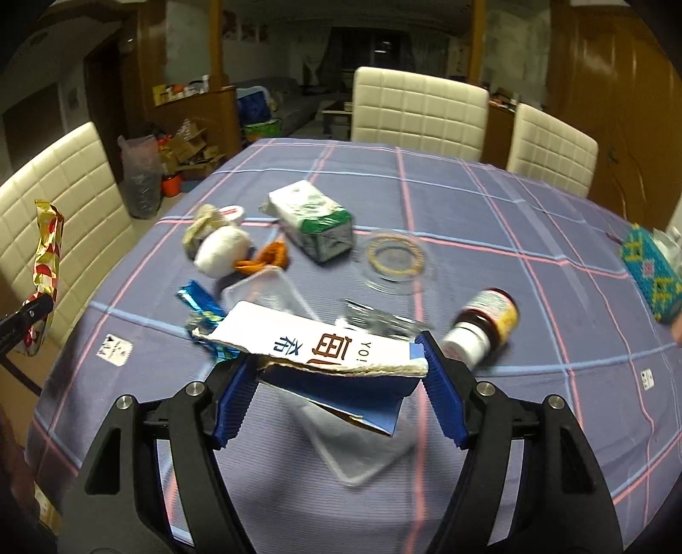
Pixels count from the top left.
The estimated distance from the blue foil wrapper at x=200, y=304 to the brown pill bottle at x=486, y=322 is 20.4 cm.
Comparing how far point x=413, y=357 and point x=135, y=174 are from the camera, the farther is point x=135, y=174.
The purple checked cloth at x=490, y=204 appears at a camera distance of 37.9 cm.
The additional distance from the camera to the white wad at x=222, y=251, beyond the brown pill bottle at x=486, y=322, is 5.4 cm.
Comparing the blue foil wrapper at x=200, y=304 with the blister pack at x=380, y=322, the object at greater depth is the blister pack.
In this photo, of point x=261, y=352 and point x=323, y=129, the one closer to the camera is point x=261, y=352.
Point x=439, y=60 sits deeper in the scene than point x=310, y=334, by 352.8 cm.
Looking through the camera, point x=229, y=293 is about 22.2 cm away.
